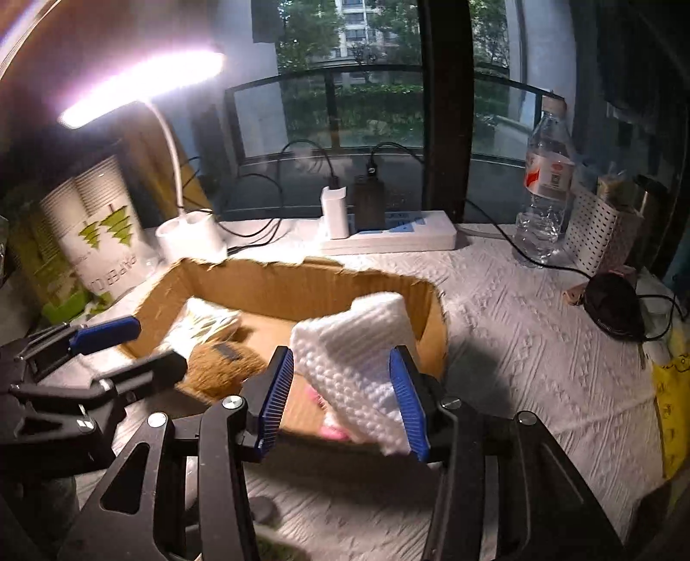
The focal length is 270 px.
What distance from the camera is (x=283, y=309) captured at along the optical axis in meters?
0.258

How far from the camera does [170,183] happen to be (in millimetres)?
391

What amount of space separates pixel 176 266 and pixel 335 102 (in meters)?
0.369

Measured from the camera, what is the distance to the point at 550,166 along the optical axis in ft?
0.683

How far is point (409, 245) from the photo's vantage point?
33.9 cm

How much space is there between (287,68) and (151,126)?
25.4cm

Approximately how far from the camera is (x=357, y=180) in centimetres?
31.4

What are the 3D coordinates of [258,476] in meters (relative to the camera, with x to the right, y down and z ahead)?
(-0.061, 0.144, 0.152)

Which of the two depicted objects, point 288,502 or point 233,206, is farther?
point 233,206

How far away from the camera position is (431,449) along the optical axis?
2.38 inches

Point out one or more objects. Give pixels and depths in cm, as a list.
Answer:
- white cloth [360,358]: 12.4 cm

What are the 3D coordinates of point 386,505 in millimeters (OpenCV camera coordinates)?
(30, 151, 131)

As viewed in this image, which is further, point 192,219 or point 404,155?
point 404,155

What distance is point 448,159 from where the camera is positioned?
1.235ft

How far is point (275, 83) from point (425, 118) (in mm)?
272

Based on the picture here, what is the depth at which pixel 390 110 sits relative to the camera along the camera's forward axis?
389 millimetres

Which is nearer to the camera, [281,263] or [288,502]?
[288,502]

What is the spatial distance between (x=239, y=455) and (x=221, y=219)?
0.473 m
